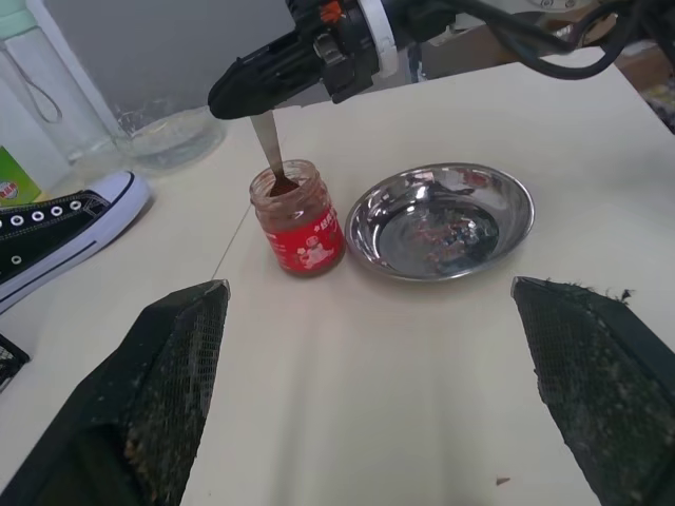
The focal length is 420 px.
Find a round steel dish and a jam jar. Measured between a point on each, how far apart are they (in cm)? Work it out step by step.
Round steel dish: at (439, 221), depth ~ 33.5 cm
Jam jar: at (299, 220), depth ~ 29.8 cm
Difference across the image ~ 10.9 cm
Depth difference = 33.5 - 29.8 = 3.7 cm
Total distance = sqrt(difference across the image**2 + depth difference**2) = sqrt(10.9**2 + 3.7**2) = 11.5 cm
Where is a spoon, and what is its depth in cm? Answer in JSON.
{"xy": [264, 123], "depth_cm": 27.9}
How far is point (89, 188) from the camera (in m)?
0.492
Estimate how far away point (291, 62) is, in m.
0.236
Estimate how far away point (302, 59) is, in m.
0.235
